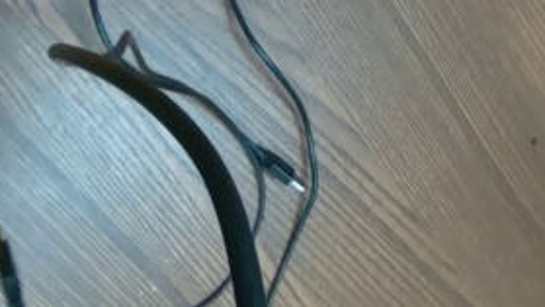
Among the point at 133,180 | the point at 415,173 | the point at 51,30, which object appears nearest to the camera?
the point at 51,30

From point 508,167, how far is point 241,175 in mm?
276

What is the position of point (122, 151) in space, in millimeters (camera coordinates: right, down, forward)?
(-105, -1, 444)

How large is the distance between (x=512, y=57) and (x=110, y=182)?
38.1 cm

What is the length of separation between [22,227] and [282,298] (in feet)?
0.689

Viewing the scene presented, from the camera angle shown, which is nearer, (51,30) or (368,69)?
(51,30)

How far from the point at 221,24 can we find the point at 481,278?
0.351 m

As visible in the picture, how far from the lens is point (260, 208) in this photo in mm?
493

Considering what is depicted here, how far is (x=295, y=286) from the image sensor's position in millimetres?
520

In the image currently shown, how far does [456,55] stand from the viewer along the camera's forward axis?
0.559 metres

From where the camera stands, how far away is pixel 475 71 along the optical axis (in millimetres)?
571

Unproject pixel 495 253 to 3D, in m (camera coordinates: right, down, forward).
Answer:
(0.215, 0.097, 0.612)

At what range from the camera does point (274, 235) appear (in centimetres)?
50.4

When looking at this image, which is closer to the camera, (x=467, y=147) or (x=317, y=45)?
(x=317, y=45)

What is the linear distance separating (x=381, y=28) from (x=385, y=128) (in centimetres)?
8.2

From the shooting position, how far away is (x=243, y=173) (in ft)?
1.592

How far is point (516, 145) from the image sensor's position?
605 millimetres

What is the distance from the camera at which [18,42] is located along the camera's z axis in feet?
1.336

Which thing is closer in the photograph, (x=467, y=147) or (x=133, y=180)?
(x=133, y=180)

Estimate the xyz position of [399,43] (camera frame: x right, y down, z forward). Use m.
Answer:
(0.105, -0.091, 0.532)

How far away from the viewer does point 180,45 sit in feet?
1.486

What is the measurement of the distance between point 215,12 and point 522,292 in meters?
0.417

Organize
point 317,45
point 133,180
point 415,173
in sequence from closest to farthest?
point 133,180 → point 317,45 → point 415,173
